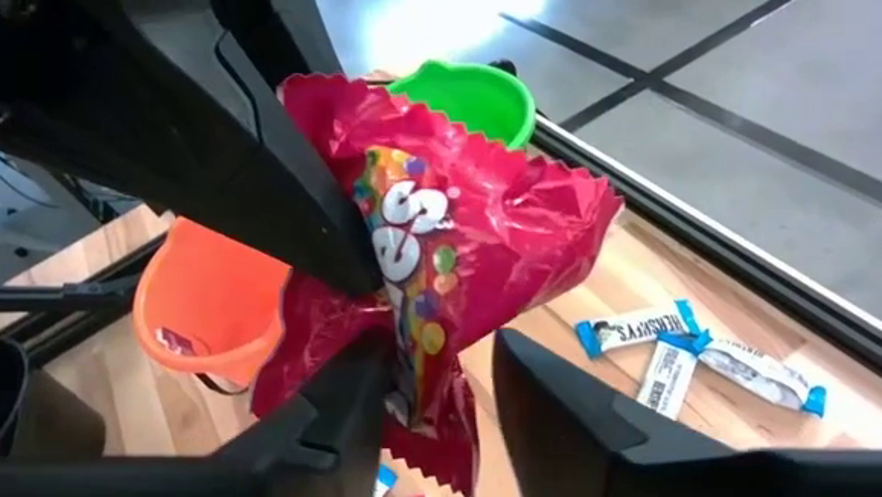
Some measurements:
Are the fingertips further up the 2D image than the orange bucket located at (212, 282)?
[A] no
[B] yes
A
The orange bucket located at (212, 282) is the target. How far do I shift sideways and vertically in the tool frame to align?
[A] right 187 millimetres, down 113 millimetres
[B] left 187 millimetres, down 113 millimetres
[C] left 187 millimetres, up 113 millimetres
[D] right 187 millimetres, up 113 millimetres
B
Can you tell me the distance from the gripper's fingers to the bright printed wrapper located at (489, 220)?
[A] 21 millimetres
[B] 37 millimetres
B
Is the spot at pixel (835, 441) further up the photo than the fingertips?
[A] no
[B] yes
A
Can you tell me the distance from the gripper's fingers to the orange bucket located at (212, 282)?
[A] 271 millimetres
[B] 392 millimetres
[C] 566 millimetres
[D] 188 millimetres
B
